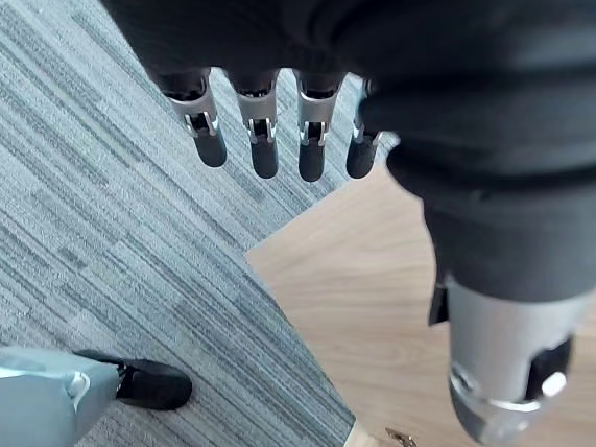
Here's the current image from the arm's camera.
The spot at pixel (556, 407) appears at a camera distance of 0.276 metres.
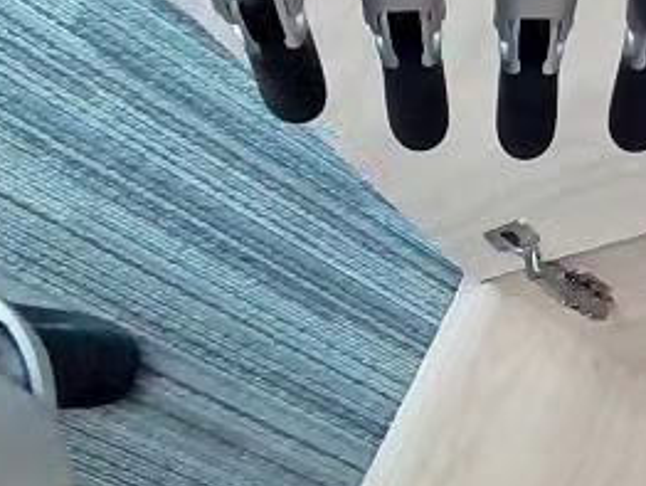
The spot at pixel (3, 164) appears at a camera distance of 0.625 metres.
